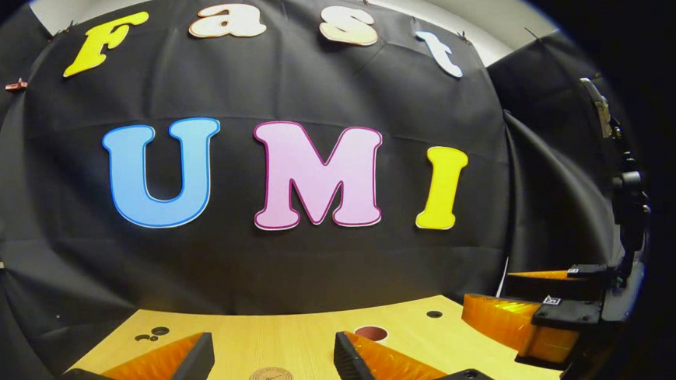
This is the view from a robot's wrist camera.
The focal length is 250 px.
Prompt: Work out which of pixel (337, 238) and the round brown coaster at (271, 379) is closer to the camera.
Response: The round brown coaster at (271, 379).

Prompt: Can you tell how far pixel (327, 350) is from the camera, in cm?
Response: 47.8 centimeters.

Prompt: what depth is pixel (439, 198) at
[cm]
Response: 78.3 centimeters.

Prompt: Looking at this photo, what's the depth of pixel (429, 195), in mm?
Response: 772 millimeters.

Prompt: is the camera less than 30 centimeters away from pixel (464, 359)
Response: No.

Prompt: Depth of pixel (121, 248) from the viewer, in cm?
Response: 46.9 centimeters.

